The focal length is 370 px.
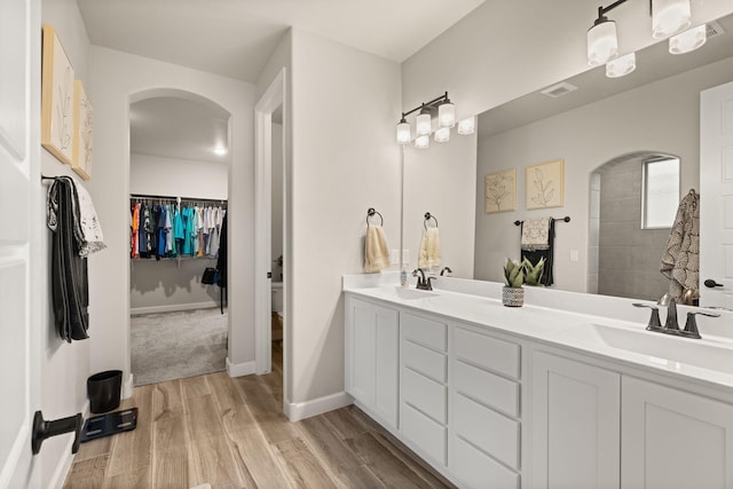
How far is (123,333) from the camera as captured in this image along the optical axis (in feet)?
9.34

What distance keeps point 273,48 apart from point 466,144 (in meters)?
1.63

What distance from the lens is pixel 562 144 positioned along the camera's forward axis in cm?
187

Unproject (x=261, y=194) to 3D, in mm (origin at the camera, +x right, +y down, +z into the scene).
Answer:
(-937, -451, 3322)

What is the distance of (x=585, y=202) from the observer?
5.86 feet

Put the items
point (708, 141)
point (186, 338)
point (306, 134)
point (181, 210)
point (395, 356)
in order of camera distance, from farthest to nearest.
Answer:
point (181, 210)
point (186, 338)
point (306, 134)
point (395, 356)
point (708, 141)

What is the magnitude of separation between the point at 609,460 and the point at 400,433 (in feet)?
3.78

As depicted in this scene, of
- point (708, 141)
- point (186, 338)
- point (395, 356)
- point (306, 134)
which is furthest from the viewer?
point (186, 338)

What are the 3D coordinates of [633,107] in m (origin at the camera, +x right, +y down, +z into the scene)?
(1.15, -0.59, 1.60)

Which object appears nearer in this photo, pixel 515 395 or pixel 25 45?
pixel 25 45

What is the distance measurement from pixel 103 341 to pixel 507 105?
10.6ft

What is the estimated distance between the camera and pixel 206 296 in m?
6.65

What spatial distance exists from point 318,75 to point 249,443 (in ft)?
7.98

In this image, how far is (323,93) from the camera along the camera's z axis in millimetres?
2598

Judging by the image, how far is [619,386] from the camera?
1.15m

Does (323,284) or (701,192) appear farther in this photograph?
(323,284)

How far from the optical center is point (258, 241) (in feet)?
11.0

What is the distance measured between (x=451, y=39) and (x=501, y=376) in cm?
215

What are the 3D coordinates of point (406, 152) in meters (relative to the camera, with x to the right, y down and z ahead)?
(0.31, -0.72, 2.92)

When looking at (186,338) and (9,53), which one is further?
(186,338)

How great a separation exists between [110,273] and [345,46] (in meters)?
2.44

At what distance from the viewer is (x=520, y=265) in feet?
6.58

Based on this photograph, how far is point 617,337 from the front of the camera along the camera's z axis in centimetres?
147
